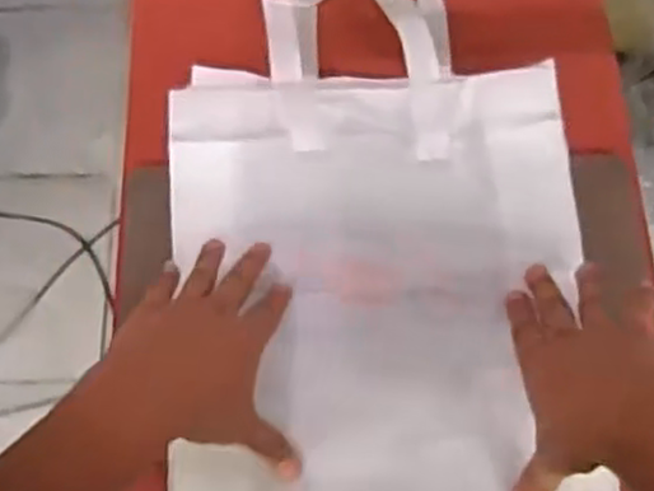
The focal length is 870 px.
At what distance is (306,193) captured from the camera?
25.38 inches

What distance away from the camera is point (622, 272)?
63.4 cm

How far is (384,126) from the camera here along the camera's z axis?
2.218ft

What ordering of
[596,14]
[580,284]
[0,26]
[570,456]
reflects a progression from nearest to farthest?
1. [570,456]
2. [580,284]
3. [596,14]
4. [0,26]

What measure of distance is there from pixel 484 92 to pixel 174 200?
26.1 centimetres

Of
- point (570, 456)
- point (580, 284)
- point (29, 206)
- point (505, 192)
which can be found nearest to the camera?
point (570, 456)

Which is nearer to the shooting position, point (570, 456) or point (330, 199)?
point (570, 456)

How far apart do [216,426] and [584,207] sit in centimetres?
32.9

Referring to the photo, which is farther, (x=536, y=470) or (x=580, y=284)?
(x=580, y=284)

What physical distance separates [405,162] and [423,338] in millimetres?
135

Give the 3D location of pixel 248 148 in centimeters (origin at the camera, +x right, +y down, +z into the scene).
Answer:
(-5.9, -7.3, 66.4)

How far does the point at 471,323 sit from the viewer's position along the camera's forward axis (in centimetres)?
62.6

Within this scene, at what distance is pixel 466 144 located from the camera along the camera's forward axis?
685mm

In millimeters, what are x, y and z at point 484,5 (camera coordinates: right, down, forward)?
(132, -201, 753)

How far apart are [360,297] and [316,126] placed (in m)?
0.14

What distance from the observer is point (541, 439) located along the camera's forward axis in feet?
1.76

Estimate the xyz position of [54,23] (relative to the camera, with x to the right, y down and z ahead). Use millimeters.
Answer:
(-590, -479, 1900)

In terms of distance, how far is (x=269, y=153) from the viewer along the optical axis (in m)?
0.66

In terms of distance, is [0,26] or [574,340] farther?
[0,26]

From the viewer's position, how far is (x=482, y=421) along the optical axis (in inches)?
23.47

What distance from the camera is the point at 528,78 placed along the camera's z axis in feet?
2.30

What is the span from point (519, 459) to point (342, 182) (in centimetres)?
23.2

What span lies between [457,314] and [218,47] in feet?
1.07
